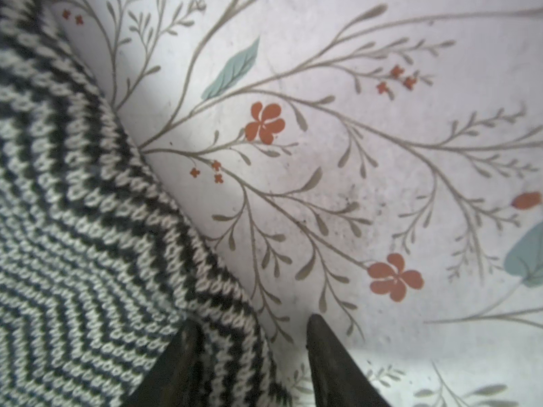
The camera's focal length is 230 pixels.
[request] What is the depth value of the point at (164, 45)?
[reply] approximately 9 centimetres
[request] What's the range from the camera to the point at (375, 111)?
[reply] approximately 9 centimetres
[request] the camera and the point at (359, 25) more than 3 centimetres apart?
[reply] yep
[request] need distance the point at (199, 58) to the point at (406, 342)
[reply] approximately 14 centimetres
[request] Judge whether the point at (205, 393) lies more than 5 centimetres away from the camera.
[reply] yep
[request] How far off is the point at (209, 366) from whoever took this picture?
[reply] approximately 9 centimetres
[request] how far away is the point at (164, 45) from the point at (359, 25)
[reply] approximately 7 centimetres
